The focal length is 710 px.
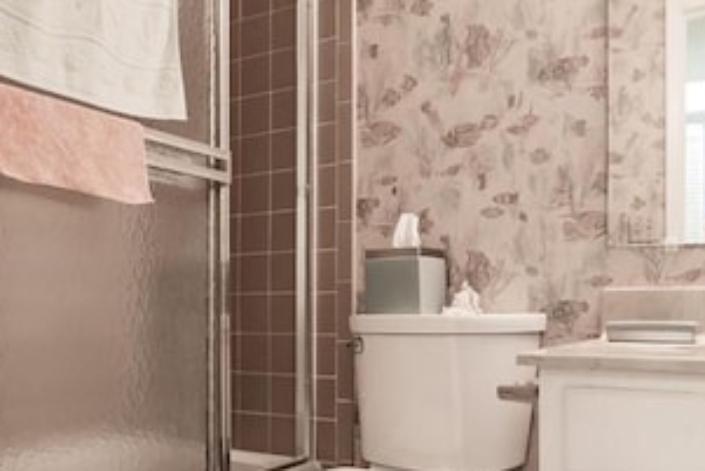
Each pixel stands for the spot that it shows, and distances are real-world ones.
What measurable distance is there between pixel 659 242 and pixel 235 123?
1231mm

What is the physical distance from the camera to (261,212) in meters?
2.06

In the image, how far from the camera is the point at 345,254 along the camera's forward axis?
1935mm

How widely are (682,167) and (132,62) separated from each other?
1.16 metres

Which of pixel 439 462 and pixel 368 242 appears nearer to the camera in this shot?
pixel 439 462

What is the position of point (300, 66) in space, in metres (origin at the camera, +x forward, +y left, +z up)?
(2.07, 0.14, 0.47)

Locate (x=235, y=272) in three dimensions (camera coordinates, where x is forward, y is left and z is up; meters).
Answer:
(2.08, 0.33, -0.12)

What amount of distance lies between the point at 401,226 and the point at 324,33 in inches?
25.9

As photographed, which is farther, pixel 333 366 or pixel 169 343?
pixel 333 366

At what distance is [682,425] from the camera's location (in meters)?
0.92

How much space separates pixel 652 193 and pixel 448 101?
1.82 ft

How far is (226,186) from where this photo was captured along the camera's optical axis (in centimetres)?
176

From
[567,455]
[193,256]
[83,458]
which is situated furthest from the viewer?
[193,256]

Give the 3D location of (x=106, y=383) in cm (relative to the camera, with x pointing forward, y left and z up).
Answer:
(146, 50, -31)

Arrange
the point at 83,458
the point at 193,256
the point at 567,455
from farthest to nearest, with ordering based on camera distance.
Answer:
the point at 193,256, the point at 83,458, the point at 567,455

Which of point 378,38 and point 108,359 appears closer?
point 108,359

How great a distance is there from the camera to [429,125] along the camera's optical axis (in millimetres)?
1828

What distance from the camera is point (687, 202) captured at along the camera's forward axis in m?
1.47

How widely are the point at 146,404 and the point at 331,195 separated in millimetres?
760

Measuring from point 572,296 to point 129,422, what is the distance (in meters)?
1.01

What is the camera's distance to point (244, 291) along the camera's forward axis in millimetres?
2061

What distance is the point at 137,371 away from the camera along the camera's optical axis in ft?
5.00

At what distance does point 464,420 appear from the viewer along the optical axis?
1.52m
